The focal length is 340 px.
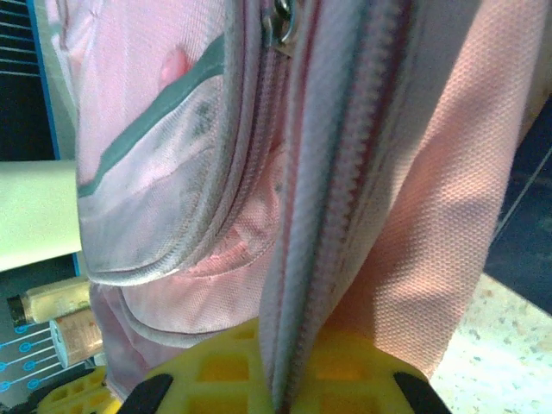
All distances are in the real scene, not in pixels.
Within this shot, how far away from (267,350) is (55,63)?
1.845 ft

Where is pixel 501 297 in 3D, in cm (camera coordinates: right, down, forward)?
(8.7, 3.4, 13.0)

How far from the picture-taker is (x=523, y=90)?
0.079 m

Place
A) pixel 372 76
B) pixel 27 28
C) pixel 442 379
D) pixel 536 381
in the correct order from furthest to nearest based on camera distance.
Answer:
pixel 27 28, pixel 442 379, pixel 536 381, pixel 372 76

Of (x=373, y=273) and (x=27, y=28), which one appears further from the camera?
(x=27, y=28)

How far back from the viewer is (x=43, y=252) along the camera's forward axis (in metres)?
0.407

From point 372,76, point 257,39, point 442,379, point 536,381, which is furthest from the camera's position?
point 442,379

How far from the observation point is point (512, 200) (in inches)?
4.47

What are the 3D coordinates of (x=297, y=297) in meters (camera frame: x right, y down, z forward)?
(0.004, 0.016, 0.063)

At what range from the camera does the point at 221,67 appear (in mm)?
115

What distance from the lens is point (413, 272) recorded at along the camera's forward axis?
85 millimetres

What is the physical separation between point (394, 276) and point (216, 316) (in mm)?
89

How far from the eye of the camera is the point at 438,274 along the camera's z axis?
8.4 centimetres

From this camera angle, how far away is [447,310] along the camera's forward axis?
0.085 m

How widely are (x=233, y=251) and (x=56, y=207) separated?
0.372 metres

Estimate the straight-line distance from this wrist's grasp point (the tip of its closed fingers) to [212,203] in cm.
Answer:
5.6

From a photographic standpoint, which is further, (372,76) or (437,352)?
(437,352)

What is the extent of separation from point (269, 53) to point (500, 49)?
2.47 inches

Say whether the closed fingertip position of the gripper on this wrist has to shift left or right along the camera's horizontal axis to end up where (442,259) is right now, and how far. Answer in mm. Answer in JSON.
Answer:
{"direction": "right", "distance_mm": 40}

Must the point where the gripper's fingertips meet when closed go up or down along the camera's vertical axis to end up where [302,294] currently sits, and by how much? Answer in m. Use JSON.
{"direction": "up", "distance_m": 0.019}

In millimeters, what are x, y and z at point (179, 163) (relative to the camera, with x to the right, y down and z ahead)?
(-40, -19, 137)

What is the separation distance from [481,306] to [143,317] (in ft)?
0.551

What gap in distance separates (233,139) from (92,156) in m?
0.135

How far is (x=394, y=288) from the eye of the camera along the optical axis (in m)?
0.086

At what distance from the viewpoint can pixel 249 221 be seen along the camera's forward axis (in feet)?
0.435

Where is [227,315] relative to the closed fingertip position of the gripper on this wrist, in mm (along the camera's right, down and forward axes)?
(-23, 10, 51)

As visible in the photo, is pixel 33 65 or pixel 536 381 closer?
pixel 536 381
